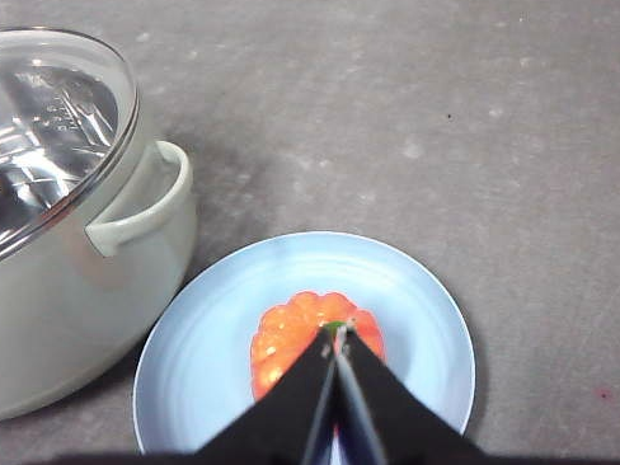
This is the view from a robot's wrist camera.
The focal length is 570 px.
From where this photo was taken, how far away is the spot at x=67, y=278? 302 mm
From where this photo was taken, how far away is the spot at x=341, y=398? 108 mm
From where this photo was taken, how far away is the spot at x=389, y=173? 470 mm
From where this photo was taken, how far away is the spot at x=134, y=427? 355 mm
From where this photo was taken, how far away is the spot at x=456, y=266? 399 mm
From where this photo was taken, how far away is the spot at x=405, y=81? 550 mm
